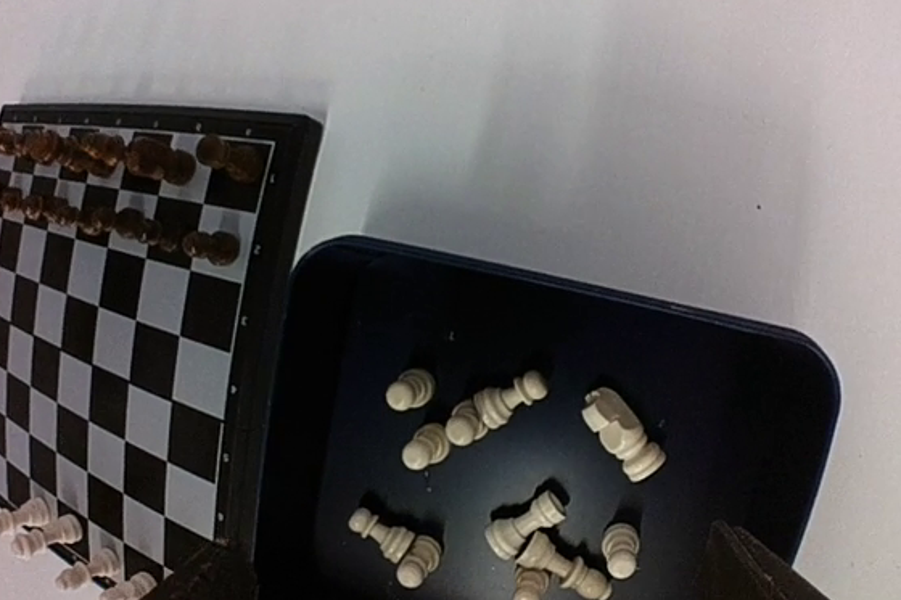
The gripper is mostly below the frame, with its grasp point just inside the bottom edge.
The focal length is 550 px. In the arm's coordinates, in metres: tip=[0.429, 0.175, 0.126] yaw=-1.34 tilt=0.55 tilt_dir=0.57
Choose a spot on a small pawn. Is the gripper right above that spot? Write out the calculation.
Small pawn: at (411, 391)
Spot straight below the gripper: (538, 438)
Offset right in the picture: about -0.044 m
Offset up in the picture: about 0.021 m
Picture right, in the arm's axes = (cos(yaw), sin(yaw)) = (cos(-1.34), sin(-1.34)) = (0.229, -0.973)
Picture up, in the arm's axes = (-sin(yaw), cos(yaw)) = (0.973, 0.229)
Move = offset right * picture right + offset up * picture up = -0.044 * (0.229, -0.973) + 0.021 * (0.973, 0.229) = (0.010, 0.048) m
Target = tip + move = (0.429, 0.175) + (0.010, 0.048) = (0.439, 0.223) m
Length of the move = sqrt(0.010^2 + 0.048^2) = 0.049 m
Lined up (within 0.02 m)? 0.049 >= 0.02, so no
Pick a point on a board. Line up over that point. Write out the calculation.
Board: at (124, 383)
Spot straight below the gripper: (538, 438)
Offset right in the picture: about -0.206 m
Offset up in the picture: about 0.016 m
Picture right, in the arm's axes = (cos(yaw), sin(yaw)) = (cos(-1.34), sin(-1.34)) = (0.229, -0.973)
Picture up, in the arm's axes = (-sin(yaw), cos(yaw)) = (0.973, 0.229)
Move = offset right * picture right + offset up * picture up = -0.206 * (0.229, -0.973) + 0.016 * (0.973, 0.229) = (-0.032, 0.204) m
Target = tip + move = (0.429, 0.175) + (-0.032, 0.204) = (0.397, 0.379) m
Length of the move = sqrt((-0.032)^2 + 0.204^2) = 0.206 m
Lined up before moving (within 0.02 m)? 0.206 >= 0.02, so no
